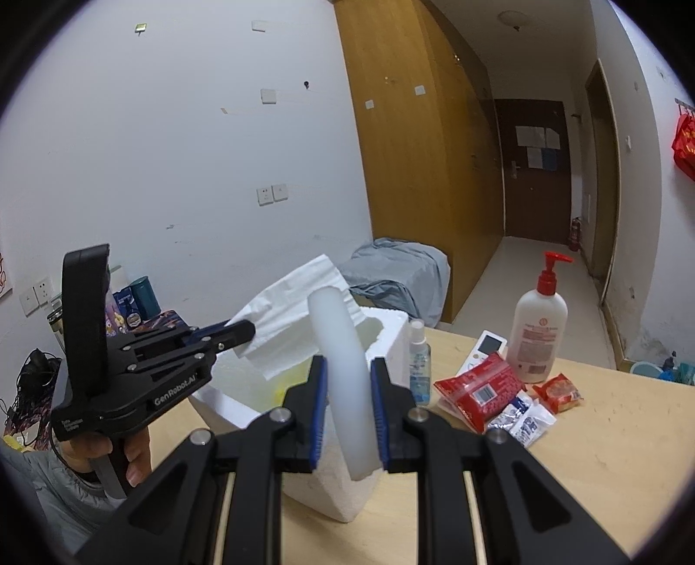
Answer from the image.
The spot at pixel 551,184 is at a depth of 262 cm.
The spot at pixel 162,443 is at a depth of 31 cm.
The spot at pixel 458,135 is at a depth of 145 cm.
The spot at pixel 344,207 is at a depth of 161 cm.
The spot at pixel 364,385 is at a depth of 12 cm.
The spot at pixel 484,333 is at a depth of 43 cm.
